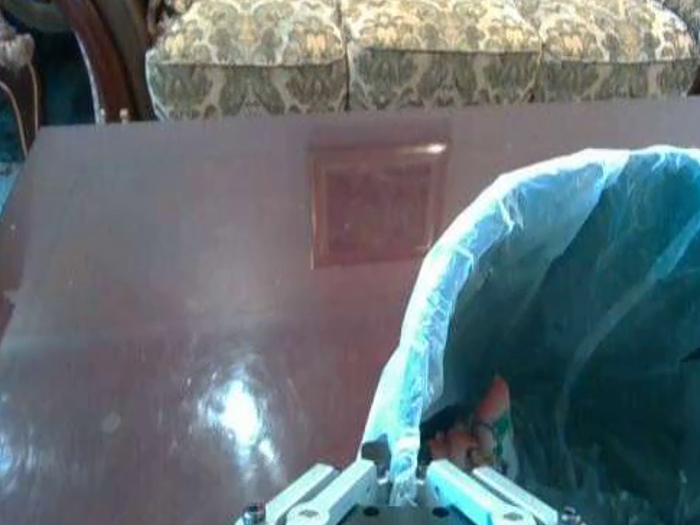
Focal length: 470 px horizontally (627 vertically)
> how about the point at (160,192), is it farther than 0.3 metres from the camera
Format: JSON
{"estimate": true}
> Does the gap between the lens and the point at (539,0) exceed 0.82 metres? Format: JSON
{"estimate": true}
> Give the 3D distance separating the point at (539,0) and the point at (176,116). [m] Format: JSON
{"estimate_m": 1.11}
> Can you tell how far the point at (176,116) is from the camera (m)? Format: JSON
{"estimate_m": 1.28}
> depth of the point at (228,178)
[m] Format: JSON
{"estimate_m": 0.82}
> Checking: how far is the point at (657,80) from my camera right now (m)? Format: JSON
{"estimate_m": 1.37}
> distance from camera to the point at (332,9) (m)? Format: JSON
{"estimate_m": 1.36}
